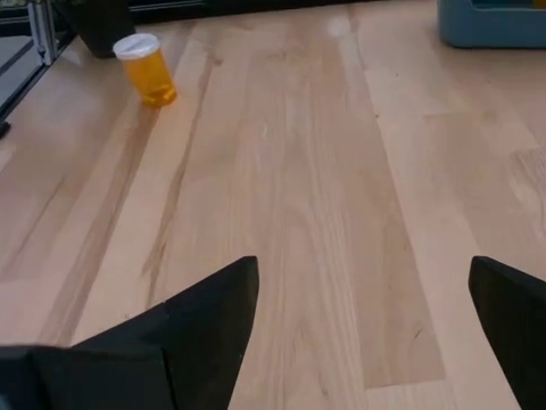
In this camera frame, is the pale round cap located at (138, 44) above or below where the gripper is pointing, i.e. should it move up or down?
up
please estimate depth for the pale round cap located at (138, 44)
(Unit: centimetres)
37.5 cm
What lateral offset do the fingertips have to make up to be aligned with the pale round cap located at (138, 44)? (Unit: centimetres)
20.7 cm to the left
